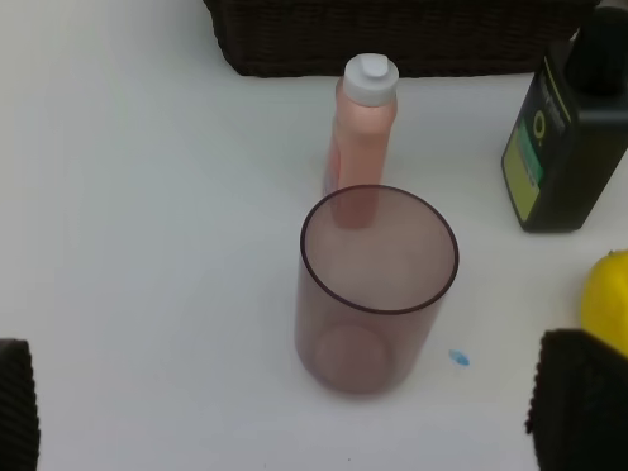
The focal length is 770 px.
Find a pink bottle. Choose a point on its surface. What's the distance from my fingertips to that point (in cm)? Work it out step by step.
Where the fingertips would meet: at (285, 359), depth ≈ 12.4 cm
Pink bottle: at (367, 85), depth ≈ 38.6 cm
Ahead = object depth − fingertip depth = 38.6 − 12.4 = 26.2 cm
Right of the fingertips ≈ 4.9 cm
Down from the fingertips ≈ -7.4 cm
Straight-line distance = √(ahead² + right² + down²) = √(26.2² + 4.9² + (-7.4)²) = 27.7 cm
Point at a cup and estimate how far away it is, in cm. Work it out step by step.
Position in the image: (376, 280)
Opposite edges: (299, 284), (444, 293)
Apparent size = √((444 − 299)² + (293 − 284)²) = 145 px
True size ≈ 6.5 cm
Depth = focal length × true size ÷ apparent size = 770 × 6.5 ÷ 145 = 34.5 cm
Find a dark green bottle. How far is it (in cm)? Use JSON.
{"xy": [576, 128], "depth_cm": 39.4}
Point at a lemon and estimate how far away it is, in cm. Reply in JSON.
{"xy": [621, 307], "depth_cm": 37.9}
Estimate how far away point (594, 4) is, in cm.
50.8
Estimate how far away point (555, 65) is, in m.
0.410
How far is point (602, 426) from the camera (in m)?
0.103
